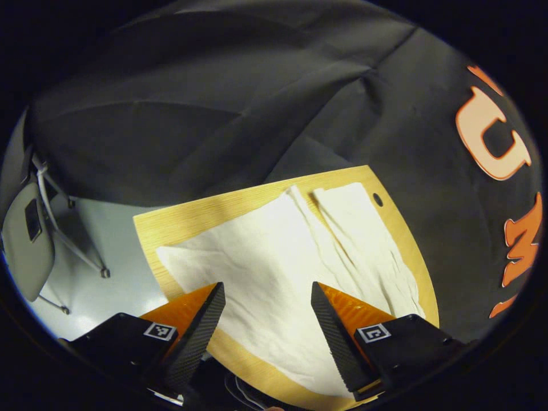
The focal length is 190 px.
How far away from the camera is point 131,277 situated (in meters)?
0.600

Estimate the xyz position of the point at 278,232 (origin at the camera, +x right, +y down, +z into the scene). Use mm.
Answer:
(8, 48, 279)

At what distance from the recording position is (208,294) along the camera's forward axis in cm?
11.3

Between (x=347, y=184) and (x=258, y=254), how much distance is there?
0.369 metres

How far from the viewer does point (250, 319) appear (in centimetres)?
18.2

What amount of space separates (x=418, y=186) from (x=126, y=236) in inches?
52.00

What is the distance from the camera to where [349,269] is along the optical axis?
0.992ft

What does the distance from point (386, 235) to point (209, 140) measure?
0.666m

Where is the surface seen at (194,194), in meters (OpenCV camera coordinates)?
(-0.387, -0.063, 0.830)

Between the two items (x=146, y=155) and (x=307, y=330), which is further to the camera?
(x=146, y=155)

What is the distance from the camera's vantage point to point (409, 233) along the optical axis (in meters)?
0.603

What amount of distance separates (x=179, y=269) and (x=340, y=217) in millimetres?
313

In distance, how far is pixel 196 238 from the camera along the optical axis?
217 millimetres

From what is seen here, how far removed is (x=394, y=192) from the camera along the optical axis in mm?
639

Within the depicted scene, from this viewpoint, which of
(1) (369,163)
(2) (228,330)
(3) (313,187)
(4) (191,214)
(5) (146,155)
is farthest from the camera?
(1) (369,163)

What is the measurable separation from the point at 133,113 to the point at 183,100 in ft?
0.543

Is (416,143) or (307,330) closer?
(307,330)

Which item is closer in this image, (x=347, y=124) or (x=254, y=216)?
(x=254, y=216)

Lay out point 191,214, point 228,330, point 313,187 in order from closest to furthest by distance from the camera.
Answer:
1. point 228,330
2. point 191,214
3. point 313,187

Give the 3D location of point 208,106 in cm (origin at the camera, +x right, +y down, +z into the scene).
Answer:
(-19.5, -34.3, 45.4)

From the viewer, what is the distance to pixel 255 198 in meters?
0.301

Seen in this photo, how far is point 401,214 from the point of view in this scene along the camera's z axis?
641 millimetres

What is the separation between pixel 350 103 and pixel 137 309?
1351 mm
